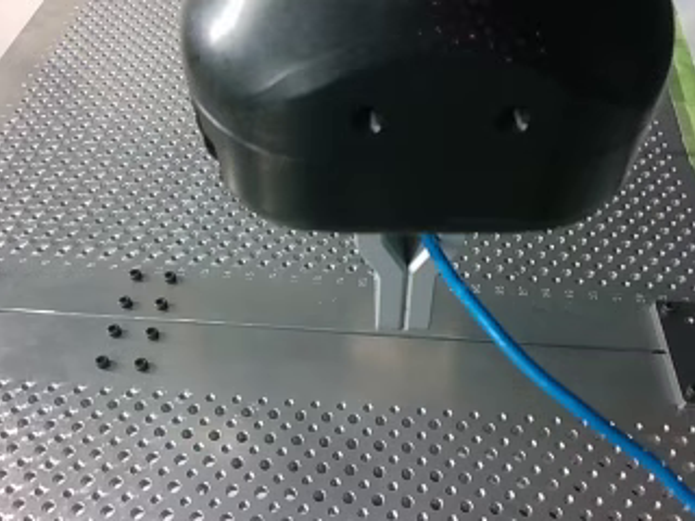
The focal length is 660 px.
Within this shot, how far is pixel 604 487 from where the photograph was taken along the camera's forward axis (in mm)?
453

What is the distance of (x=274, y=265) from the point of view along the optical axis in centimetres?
58.8

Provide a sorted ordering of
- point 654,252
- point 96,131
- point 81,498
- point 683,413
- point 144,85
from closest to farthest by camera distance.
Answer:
point 81,498, point 683,413, point 654,252, point 96,131, point 144,85

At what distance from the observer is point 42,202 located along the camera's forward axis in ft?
2.098

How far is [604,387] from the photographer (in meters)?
0.507

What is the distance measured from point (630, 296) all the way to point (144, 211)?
0.449 meters

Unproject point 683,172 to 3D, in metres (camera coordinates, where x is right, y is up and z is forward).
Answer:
(0.344, 0.090, 0.678)

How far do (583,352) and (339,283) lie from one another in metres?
0.209

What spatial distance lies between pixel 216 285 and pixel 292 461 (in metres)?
0.179

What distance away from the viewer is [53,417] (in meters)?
0.485

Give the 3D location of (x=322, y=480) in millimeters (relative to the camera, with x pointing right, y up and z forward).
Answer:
(-17, -153, 454)

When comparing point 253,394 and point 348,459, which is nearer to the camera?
point 348,459

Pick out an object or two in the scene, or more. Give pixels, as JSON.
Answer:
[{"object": "blue cable", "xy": [539, 380]}]

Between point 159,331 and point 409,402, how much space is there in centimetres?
21.0

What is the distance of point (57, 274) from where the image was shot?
57.8cm

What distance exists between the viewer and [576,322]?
1.801 ft

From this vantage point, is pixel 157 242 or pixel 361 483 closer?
pixel 361 483

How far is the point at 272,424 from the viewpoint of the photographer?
1.581ft
